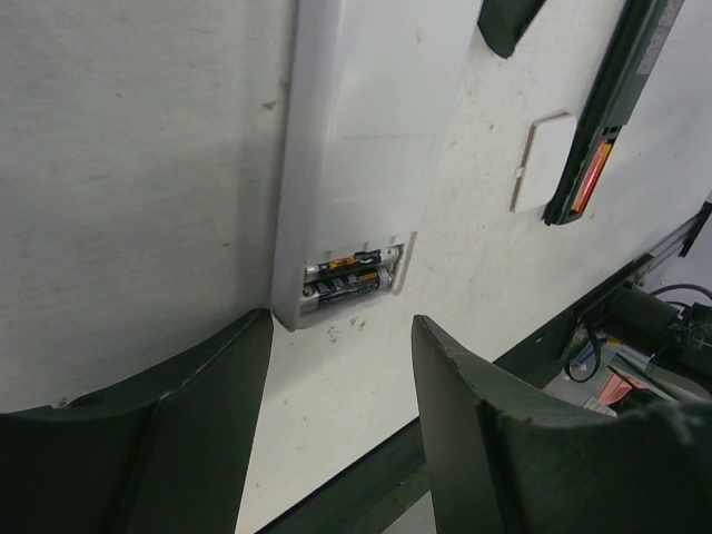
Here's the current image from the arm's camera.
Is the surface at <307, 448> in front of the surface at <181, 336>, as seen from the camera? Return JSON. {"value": false}
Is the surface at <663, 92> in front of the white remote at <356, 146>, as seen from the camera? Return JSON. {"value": false}
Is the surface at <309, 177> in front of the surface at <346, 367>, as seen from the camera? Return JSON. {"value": true}
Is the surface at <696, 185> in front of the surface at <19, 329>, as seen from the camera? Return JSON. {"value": false}
